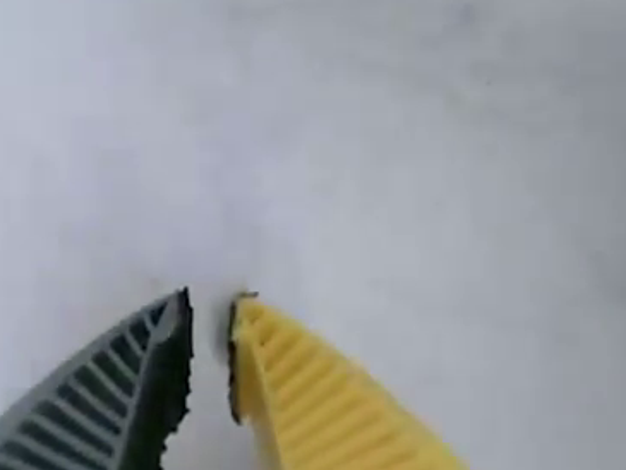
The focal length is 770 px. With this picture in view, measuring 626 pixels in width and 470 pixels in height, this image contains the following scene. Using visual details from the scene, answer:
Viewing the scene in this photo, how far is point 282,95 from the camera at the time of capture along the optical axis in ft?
0.550

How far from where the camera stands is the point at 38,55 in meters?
0.201

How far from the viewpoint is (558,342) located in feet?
0.456

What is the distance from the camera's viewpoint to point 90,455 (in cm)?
9.4

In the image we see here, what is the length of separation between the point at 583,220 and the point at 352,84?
5.3cm

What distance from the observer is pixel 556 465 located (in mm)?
137

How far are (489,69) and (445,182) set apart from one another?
2.3 centimetres

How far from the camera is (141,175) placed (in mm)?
181

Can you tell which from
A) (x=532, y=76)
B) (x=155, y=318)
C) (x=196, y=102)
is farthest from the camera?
(x=196, y=102)

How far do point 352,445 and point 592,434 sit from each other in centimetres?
5.4

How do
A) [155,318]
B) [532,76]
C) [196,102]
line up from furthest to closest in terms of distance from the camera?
[196,102]
[532,76]
[155,318]

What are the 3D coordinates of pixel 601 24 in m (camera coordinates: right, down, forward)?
(0.051, -0.038, 0.142)

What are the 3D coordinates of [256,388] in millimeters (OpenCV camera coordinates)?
(-8, 23, 116)

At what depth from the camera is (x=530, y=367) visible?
14.0 cm

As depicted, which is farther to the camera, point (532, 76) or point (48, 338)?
point (48, 338)

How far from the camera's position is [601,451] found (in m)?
0.134

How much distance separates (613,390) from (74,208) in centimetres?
12.6

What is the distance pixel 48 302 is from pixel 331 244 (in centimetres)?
7.7

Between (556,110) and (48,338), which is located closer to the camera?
(556,110)

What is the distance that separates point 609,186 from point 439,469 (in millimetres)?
66

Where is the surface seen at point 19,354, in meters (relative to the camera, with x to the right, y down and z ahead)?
(-0.073, 0.030, 0.191)

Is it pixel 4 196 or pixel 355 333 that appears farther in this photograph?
pixel 4 196

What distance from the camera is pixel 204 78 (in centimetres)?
17.7
